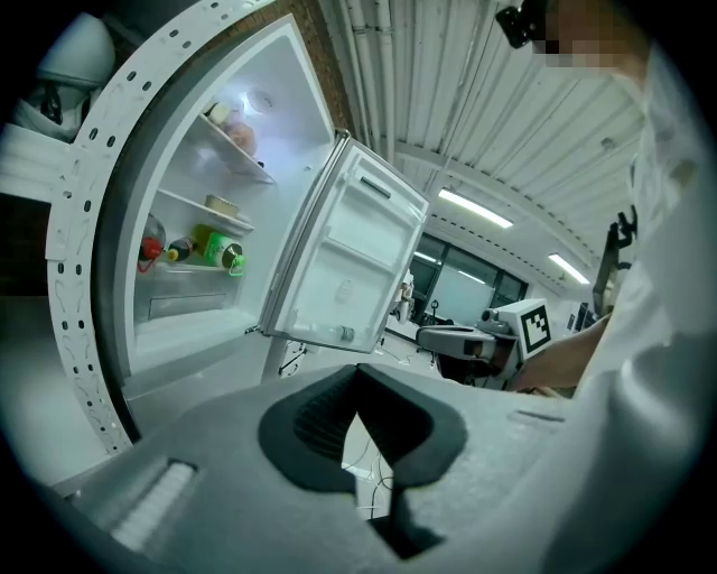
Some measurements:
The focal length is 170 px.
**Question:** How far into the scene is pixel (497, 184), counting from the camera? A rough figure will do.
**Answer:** Around 1.8m

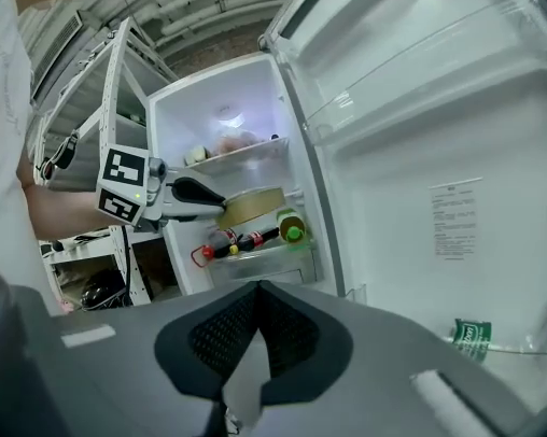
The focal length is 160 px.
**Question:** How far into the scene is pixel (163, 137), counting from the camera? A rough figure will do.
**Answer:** Around 0.4m

